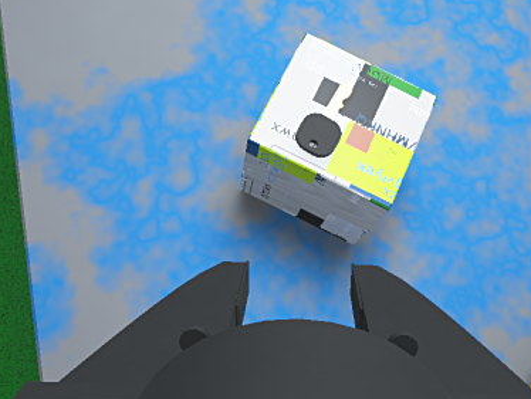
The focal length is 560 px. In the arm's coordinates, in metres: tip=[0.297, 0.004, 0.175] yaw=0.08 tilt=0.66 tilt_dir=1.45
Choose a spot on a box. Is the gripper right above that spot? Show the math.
Box: pixel (362, 148)
Going straight down, the gripper lands at: (258, 325)
Error right in the picture ≈ 0.040 m
Error up in the picture ≈ 0.077 m
Picture right, in the arm's axes = (cos(yaw), sin(yaw)) = (cos(0.08), sin(0.08)) = (0.997, 0.080)
Picture up, in the arm's axes = (-sin(yaw), cos(yaw)) = (-0.080, 0.997)
Move = error right × picture right + error up × picture up = 0.040 × (0.997, 0.080) + 0.077 × (-0.080, 0.997) = (0.034, 0.080) m
Target = tip + move = (0.297, 0.004) + (0.034, 0.080) = (0.331, 0.084) m
Length of the move = √(0.034² + 0.080²) = 0.087 m
Lined up (within 0.02 m)? 0.087 ≥ 0.02, so no
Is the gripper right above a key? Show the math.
Key: pixel (323, 127)
Going straight down, the gripper lands at: (258, 325)
Error right in the picture ≈ 0.021 m
Error up in the picture ≈ 0.085 m
Picture right, in the arm's axes = (cos(yaw), sin(yaw)) = (cos(0.08), sin(0.08)) = (0.997, 0.080)
Picture up, in the arm's axes = (-sin(yaw), cos(yaw)) = (-0.080, 0.997)
Move = error right × picture right + error up × picture up = 0.021 × (0.997, 0.080) + 0.085 × (-0.080, 0.997) = (0.014, 0.086) m
Target = tip + move = (0.297, 0.004) + (0.014, 0.086) = (0.311, 0.090) m
Length of the move = √(0.014² + 0.086²) = 0.087 m
Lined up (within 0.02 m)? 0.087 ≥ 0.02, so no
